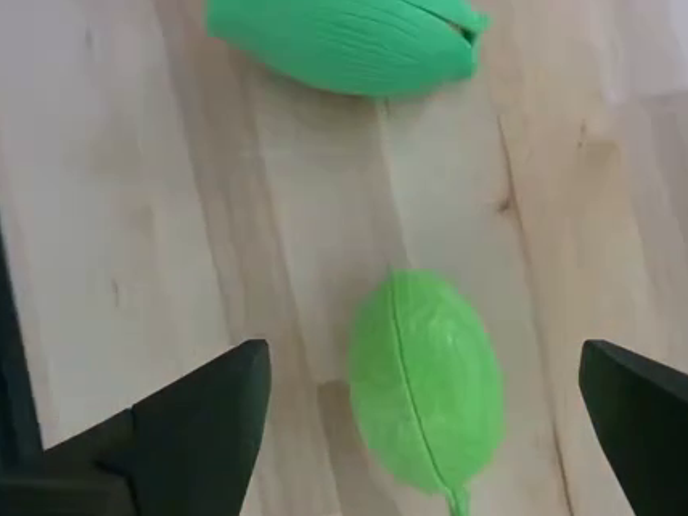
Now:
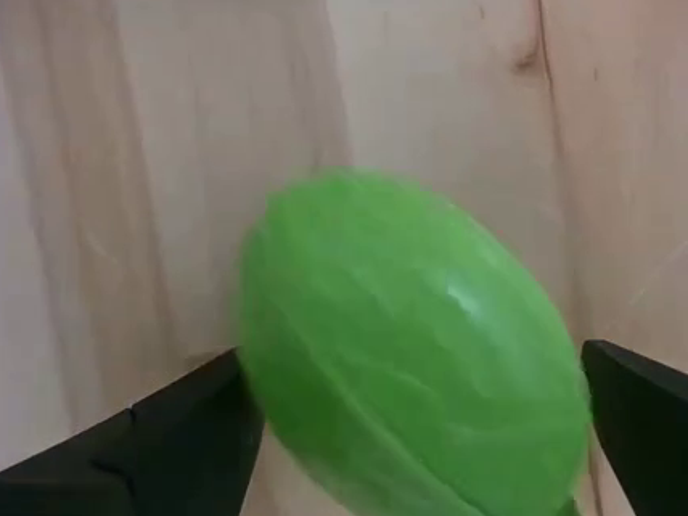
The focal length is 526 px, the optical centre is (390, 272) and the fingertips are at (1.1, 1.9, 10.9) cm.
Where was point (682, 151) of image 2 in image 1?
[594, 253]
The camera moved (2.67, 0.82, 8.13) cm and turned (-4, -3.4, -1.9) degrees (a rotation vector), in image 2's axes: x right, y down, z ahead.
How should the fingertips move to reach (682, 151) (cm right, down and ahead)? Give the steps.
Same point in image 1: (594, 253)
Lens distortion: small
With the camera's turn undone = (594, 253) rotated by (4, 3.4, 1.9) degrees = (633, 223)
Disparity in y = 223 − 151 = 72 px
Pixels from centre = 223 − 272 = -49 px
Depth = (focal length × move down − pixels from centre × move ahead) / disparity = (526 × 0.82 − (-49) × 8.13) / 72 = (431.32 − (-398.37)) / 72 = 829.69 / 72 = 11.5 cm
Right of the camera = (x − centre x) × depth / focal length = (682 − 390) × 11.5 / 526 = 6.4 cm
Down from the camera = (y − centre y) × depth / focal length = (151 − 272) × 11.5 / 526 = -2.6 cm
From the fingertips = (right, down, depth) − fingertips = (6.4, -2.6, 11.5) − (1.1, 1.9, 10.9) = (5.3, -4.5, 0.6) cm
Between the fingers? no
